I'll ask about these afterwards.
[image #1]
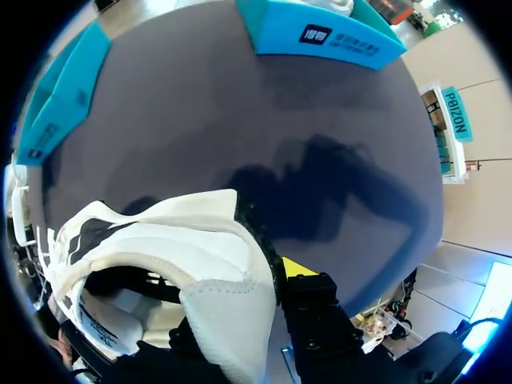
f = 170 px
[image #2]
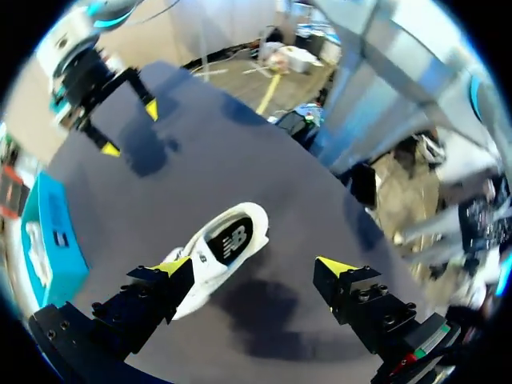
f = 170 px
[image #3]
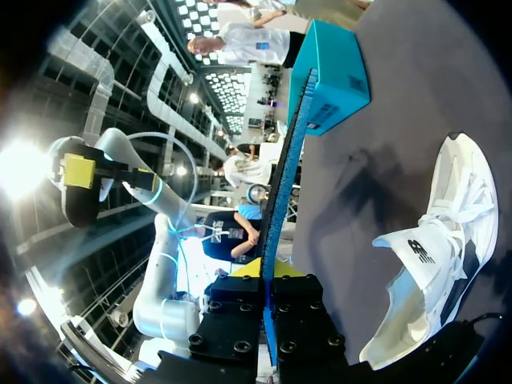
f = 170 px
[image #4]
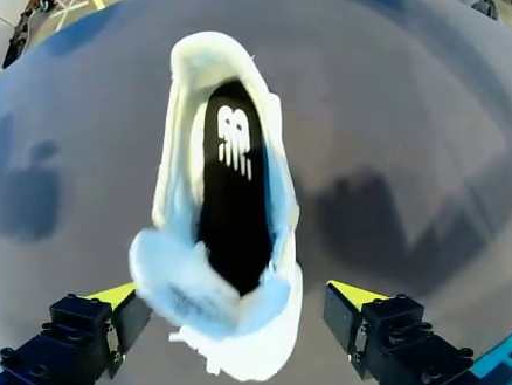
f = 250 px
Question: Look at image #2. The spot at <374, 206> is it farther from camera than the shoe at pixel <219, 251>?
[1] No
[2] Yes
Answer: 2

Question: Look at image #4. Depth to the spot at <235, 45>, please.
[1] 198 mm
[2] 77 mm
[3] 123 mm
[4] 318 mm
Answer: 3

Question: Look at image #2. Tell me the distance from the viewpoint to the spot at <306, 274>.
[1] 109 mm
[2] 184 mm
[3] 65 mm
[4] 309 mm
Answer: 4

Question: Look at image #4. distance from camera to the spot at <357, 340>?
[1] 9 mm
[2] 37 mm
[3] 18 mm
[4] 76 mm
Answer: 4

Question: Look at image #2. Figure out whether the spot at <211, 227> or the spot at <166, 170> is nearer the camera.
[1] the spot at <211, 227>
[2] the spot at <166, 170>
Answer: 1

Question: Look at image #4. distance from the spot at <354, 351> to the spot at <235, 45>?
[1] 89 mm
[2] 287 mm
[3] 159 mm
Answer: 3

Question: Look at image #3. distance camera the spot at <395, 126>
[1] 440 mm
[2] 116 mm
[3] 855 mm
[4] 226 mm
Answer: 4

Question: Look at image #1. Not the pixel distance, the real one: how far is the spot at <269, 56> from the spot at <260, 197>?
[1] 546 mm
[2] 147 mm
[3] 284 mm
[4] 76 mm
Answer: 3

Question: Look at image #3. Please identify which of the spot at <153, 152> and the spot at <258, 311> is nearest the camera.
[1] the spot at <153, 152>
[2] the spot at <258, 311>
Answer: 2

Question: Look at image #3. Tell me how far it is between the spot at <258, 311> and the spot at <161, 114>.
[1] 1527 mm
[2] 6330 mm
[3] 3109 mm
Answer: 2

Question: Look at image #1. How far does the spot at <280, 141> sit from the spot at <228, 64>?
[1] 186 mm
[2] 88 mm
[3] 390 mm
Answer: 1

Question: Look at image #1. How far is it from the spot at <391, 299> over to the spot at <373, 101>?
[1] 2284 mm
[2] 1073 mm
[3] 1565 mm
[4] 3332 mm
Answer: 1

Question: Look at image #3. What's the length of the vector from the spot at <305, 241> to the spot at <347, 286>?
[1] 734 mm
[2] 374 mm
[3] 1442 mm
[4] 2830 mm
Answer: 2

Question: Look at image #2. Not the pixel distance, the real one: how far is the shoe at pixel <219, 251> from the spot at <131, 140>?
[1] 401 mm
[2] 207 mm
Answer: 1

